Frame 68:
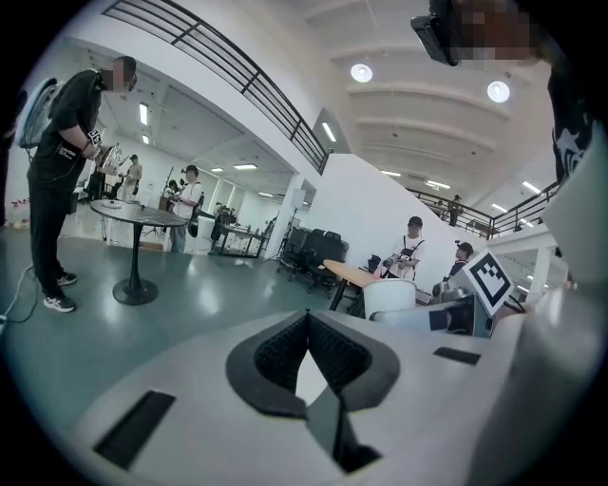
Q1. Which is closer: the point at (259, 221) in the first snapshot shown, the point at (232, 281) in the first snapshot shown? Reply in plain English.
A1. The point at (232, 281) in the first snapshot shown is the nearer one.

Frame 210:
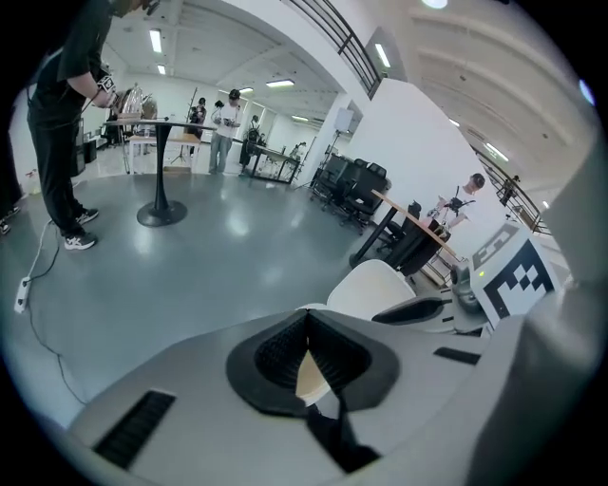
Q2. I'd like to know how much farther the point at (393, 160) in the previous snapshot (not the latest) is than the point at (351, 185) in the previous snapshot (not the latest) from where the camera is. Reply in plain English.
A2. Around 6.9 ft deeper.

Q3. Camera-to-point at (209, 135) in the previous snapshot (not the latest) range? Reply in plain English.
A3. 9.2 ft.

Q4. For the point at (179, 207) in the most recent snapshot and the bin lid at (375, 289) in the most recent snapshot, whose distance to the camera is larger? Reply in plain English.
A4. My answer is the point at (179, 207) in the most recent snapshot.

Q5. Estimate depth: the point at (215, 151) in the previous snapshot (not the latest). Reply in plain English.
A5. 12.0 ft from the camera.

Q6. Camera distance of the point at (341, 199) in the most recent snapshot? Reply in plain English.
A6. Around 8.7 ft.

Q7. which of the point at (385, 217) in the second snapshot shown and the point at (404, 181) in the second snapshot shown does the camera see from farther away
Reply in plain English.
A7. the point at (404, 181) in the second snapshot shown

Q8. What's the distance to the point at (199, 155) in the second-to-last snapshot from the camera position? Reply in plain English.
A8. Around 13.5 ft.

